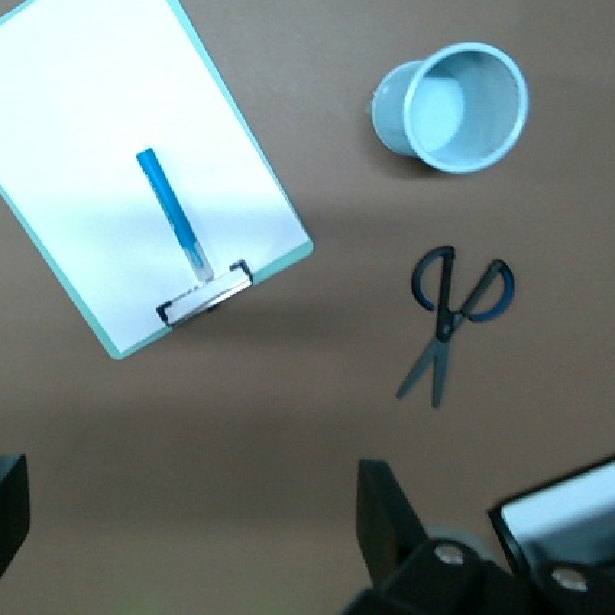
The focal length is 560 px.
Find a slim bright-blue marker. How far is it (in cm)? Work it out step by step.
Location: (146, 158)
Opposite edges: (143, 151), (208, 280)
Span in the image = √((208 - 143)² + (280 - 151)²) = 144 px
Real span ≈ 13.1 cm
Depth = focal length · real span / span in the image = 560 · 13.1 / 144 = 50.9 cm
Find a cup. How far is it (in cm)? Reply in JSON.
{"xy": [449, 109], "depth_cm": 48.5}
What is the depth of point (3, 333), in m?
0.537
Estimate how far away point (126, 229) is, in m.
0.512
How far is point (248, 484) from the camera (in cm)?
58.1
